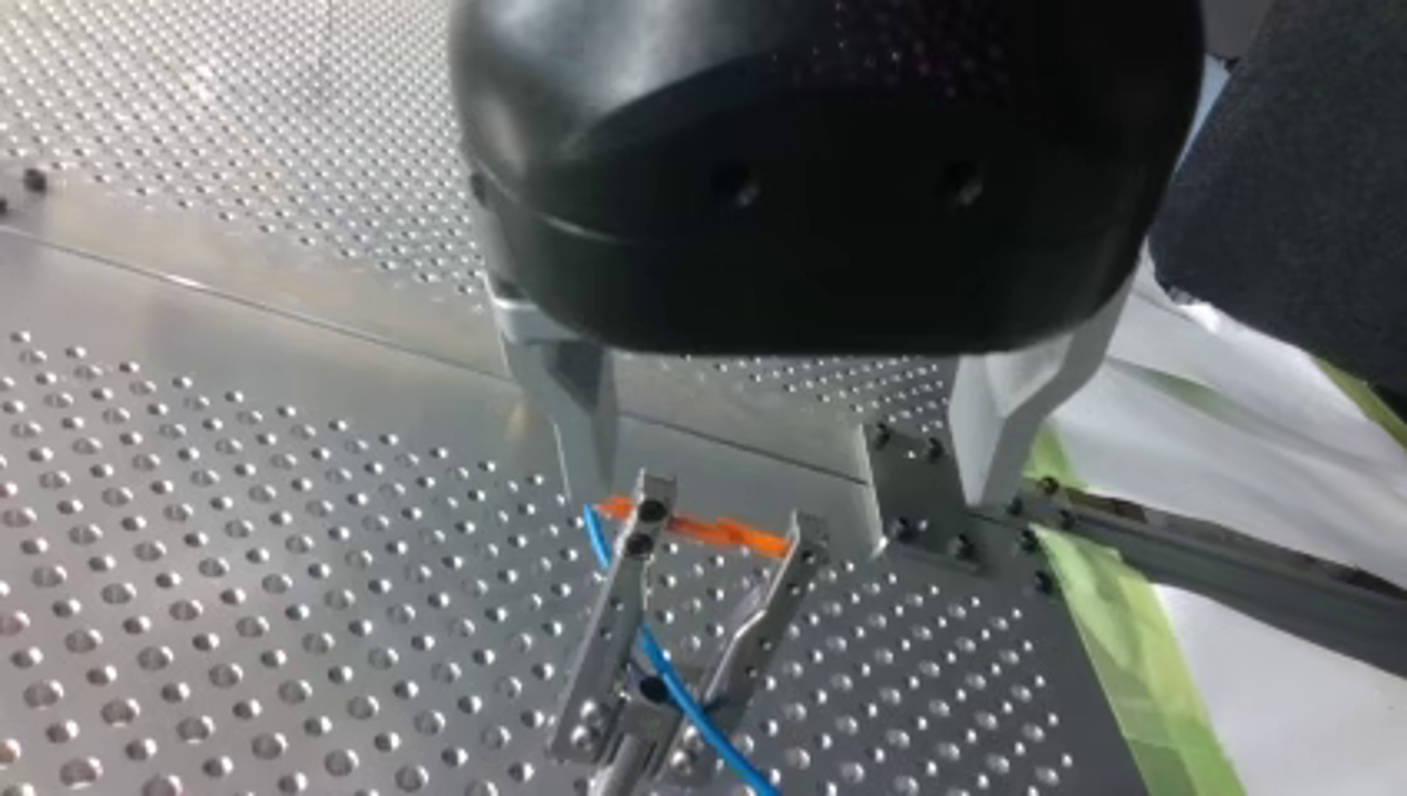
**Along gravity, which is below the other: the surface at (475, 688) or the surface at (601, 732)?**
The surface at (475, 688)

